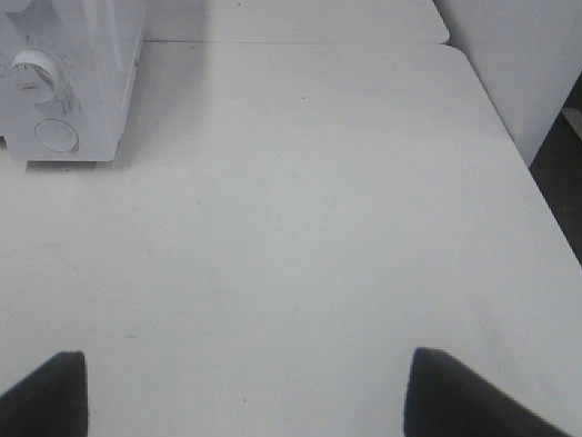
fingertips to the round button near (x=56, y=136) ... 0.426 m
